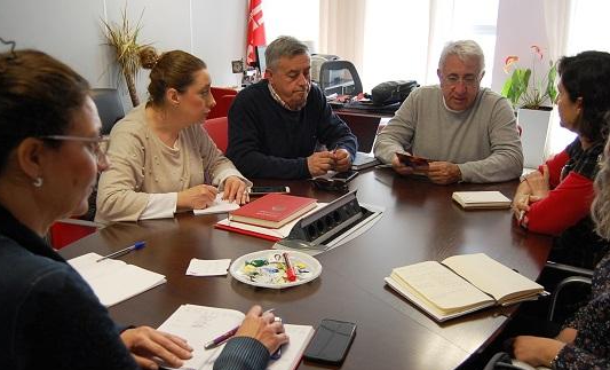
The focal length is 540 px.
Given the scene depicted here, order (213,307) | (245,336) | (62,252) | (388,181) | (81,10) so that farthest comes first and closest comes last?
(81,10) > (388,181) > (62,252) > (213,307) > (245,336)

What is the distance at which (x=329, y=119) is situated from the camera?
2.84m

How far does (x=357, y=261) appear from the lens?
151 cm

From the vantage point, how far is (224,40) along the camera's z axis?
5.69 metres

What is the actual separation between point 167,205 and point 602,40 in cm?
445

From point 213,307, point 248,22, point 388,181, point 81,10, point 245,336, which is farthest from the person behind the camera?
point 248,22

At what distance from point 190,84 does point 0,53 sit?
129 centimetres

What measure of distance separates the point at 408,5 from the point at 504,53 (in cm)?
106

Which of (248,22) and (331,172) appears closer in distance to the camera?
(331,172)

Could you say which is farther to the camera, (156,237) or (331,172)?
(331,172)

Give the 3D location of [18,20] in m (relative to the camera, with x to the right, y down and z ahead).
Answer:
(-1.94, -1.12, 3.69)

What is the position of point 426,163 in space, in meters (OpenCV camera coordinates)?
(0.53, -0.09, 2.35)

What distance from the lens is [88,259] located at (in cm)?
148

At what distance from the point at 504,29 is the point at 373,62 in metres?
1.33

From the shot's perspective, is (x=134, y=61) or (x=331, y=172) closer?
(x=331, y=172)

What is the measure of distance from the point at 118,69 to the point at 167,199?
3.04 m

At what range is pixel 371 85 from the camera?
5847 millimetres

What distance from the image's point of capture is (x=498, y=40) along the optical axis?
17.0 feet

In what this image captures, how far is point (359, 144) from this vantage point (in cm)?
340

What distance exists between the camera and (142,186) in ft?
6.57

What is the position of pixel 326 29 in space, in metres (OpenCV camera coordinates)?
(0.24, -1.70, 5.94)

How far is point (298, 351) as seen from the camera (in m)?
1.06

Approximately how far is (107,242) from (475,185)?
150cm
